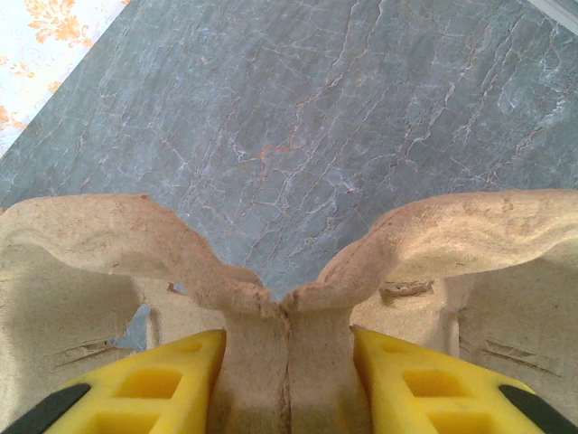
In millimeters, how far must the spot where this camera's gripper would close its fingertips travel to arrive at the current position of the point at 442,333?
55

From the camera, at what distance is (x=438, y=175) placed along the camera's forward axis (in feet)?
0.791

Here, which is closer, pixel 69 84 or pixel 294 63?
pixel 294 63

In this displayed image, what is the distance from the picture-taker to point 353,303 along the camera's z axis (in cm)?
7.1

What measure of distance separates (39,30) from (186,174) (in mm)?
245

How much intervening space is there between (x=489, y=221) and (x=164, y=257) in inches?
2.78

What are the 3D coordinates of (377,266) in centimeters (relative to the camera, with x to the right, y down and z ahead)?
(1.7, 1.1, 7.2)

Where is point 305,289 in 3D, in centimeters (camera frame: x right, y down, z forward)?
(0.3, 1.5, 7.1)

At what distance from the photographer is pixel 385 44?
0.268 meters

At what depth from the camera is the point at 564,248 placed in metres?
0.087

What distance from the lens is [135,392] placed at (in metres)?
0.069

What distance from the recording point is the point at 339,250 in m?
0.261

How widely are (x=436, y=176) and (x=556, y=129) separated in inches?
2.95

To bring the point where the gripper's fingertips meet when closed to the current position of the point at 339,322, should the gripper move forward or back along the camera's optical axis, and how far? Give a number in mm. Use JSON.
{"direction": "back", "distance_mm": 21}

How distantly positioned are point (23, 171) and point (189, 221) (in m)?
0.263

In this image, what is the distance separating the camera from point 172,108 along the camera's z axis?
0.343m

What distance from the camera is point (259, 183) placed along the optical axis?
294 mm

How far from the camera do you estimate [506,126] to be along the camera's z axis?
0.229 meters

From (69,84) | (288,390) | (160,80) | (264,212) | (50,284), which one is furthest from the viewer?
(69,84)

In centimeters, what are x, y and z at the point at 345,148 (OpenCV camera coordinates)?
(4.0, -5.0, 26.9)

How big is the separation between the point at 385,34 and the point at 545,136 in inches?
5.30

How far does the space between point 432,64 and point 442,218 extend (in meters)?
0.219

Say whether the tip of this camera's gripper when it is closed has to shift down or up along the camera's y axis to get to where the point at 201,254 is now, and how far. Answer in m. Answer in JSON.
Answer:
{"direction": "up", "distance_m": 0.027}

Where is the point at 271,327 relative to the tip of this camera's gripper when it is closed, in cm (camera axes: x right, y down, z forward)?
(-0.5, -1.2, -2.3)

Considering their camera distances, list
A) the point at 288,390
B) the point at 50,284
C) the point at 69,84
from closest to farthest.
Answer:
the point at 288,390 → the point at 50,284 → the point at 69,84

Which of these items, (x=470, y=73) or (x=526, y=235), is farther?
(x=470, y=73)
